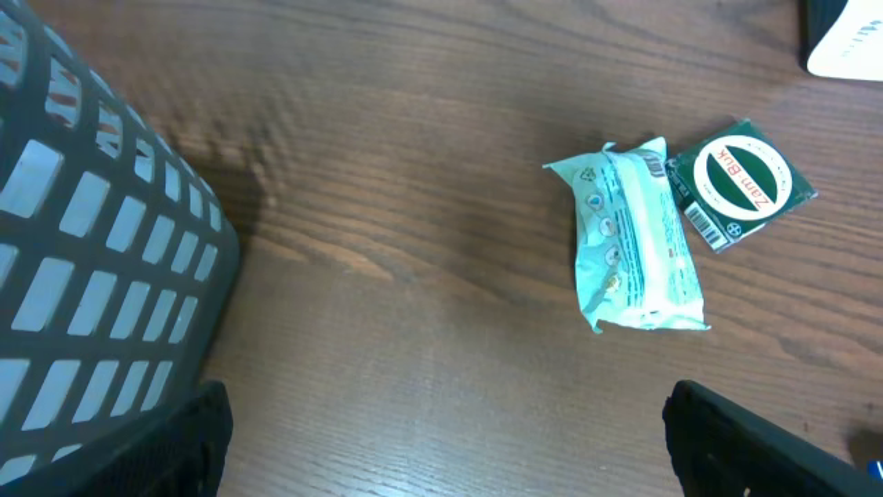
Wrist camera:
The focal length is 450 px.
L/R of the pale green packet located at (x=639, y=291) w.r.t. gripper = right
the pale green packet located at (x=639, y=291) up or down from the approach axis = down
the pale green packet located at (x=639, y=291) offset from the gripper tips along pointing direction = 142 millimetres
